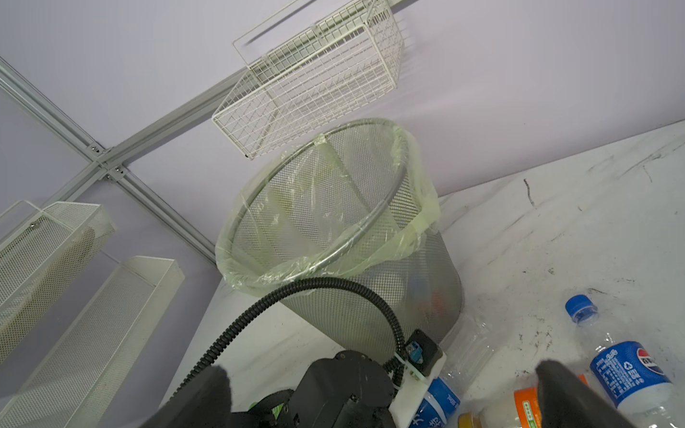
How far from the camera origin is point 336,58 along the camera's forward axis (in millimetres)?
543

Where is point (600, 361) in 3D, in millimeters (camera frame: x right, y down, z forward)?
(273, 146, 321)

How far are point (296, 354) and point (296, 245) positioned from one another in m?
0.233

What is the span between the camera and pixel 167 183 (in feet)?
2.819

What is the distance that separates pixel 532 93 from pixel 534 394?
1.442ft

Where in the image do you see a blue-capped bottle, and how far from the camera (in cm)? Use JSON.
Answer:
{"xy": [631, 369], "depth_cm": 29.6}

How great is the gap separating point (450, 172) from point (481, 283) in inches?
9.64

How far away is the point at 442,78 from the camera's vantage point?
53.9 centimetres

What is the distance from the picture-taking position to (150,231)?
0.889 meters

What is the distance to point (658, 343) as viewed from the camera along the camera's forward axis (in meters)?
0.337

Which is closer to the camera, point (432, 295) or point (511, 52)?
point (432, 295)

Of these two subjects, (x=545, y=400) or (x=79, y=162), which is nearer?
(x=545, y=400)

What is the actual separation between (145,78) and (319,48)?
363mm

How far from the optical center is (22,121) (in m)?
0.734

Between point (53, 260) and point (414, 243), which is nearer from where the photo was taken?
point (414, 243)

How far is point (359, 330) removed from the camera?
393 millimetres

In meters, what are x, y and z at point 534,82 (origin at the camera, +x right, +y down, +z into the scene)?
(0.328, -0.211, 0.507)

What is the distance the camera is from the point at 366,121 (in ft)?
1.464
